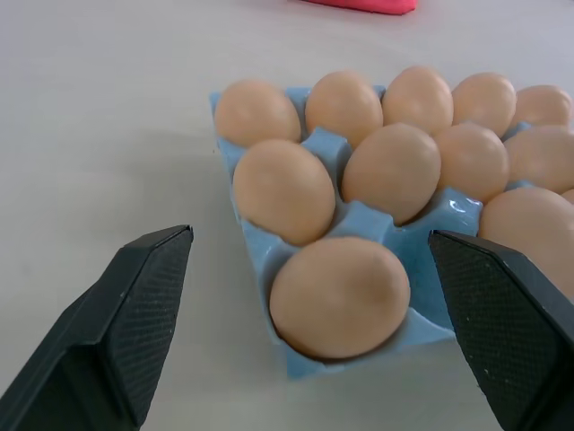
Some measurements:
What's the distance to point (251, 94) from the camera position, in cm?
16.2 centimetres
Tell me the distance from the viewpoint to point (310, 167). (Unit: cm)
13.7 centimetres
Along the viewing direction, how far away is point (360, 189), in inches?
5.9 inches
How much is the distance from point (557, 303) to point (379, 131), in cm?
10.6 centimetres
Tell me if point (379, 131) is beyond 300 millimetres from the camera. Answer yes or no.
no
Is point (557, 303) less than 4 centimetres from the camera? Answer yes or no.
no
